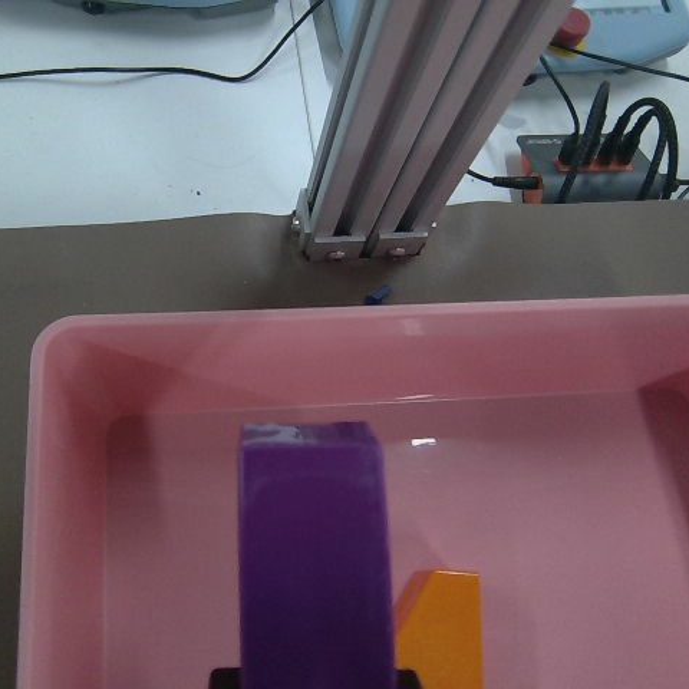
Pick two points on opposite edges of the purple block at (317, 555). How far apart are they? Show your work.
Physical span ≈ 2.9 cm
Edge pixels: (239, 557), (387, 555)
Span in the image = sqrt((387 - 239)^2 + (557 - 555)^2) = 148 px
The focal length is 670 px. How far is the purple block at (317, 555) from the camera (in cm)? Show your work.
Distance from the camera = focal length * physical span / span in the image = 670 * 2.9 / 148 = 13.1 cm
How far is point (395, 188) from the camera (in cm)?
30.3
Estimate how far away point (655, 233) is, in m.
0.387
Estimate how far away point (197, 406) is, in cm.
31.7
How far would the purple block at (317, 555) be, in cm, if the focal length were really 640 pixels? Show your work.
Distance from the camera = focal length * physical span / span in the image = 640 * 2.9 / 148 = 12.5 cm
